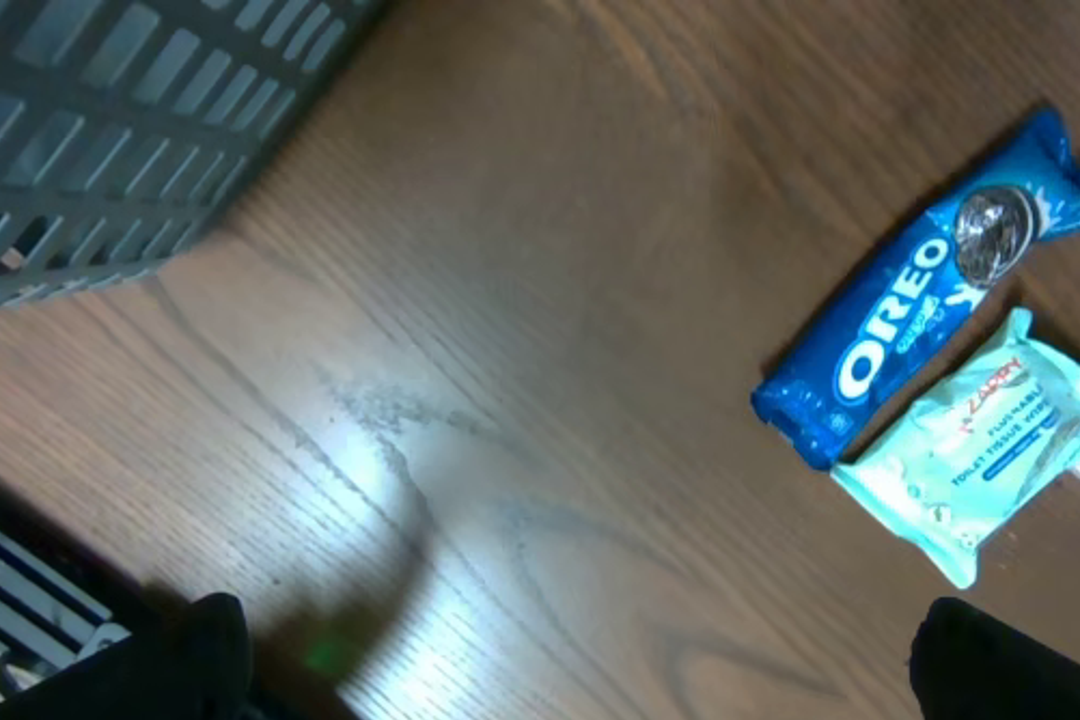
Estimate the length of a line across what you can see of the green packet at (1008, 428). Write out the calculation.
Physical size ≈ 11.4 cm
Edges: (896, 532), (1078, 364)
Apparent size = √((1078 - 896)² + (532 - 364)²) = 248 px
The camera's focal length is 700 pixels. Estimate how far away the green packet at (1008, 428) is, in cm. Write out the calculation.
Distance from the camera = focal length × physical size / apparent size = 700 × 11.4 / 248 = 32.2 cm
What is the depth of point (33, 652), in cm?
36.3
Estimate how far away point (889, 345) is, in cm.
33.6
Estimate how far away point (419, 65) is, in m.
0.343
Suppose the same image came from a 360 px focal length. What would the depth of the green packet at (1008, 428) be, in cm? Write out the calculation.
Distance from the camera = focal length × physical size / apparent size = 360 × 11.4 / 248 = 16.5 cm
